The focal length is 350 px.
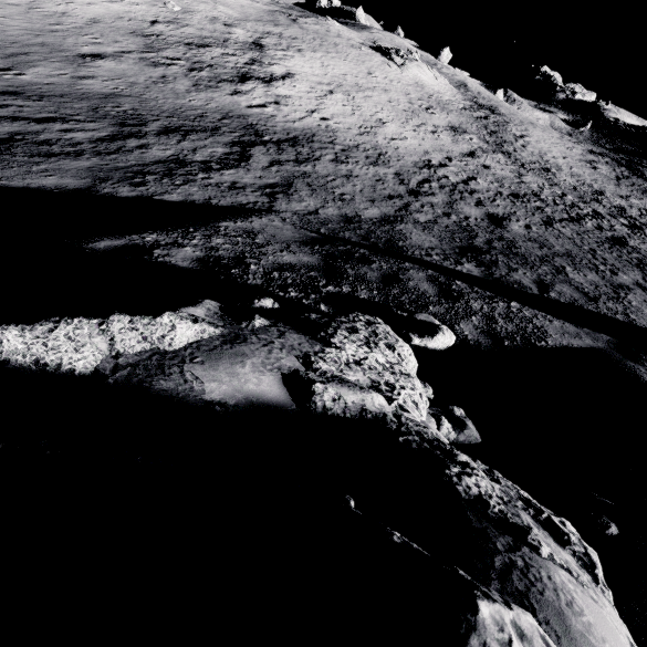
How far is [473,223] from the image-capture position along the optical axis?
39.3ft

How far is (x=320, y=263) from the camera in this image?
20.4 ft

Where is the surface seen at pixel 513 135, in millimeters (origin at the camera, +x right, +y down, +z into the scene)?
(16623, -16435, 31302)

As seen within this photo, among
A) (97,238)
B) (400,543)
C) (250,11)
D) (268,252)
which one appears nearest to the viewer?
(400,543)

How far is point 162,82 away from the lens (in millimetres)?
16258

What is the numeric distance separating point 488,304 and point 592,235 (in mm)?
11806

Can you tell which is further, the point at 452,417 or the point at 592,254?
the point at 592,254

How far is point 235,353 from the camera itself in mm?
2190

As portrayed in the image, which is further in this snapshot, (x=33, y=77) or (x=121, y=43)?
(x=121, y=43)

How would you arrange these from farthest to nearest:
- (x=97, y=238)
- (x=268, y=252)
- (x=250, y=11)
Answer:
(x=250, y=11) → (x=268, y=252) → (x=97, y=238)

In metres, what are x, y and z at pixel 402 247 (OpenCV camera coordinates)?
(1.82, -1.77, 8.28)

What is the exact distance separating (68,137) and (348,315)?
1131 cm

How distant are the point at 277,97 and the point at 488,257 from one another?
624 inches

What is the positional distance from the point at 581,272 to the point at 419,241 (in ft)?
15.0

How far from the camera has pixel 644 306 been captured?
8436 millimetres

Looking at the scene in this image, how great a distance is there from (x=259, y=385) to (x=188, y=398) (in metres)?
0.39

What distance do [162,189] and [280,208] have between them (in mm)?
2893

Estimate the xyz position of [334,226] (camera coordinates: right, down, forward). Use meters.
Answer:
(0.27, -2.42, 8.85)

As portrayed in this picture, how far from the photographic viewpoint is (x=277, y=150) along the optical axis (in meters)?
13.5

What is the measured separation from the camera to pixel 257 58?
22.9 meters

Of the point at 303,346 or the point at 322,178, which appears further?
the point at 322,178

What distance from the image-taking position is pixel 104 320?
2.02m

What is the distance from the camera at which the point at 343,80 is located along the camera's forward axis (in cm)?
2595
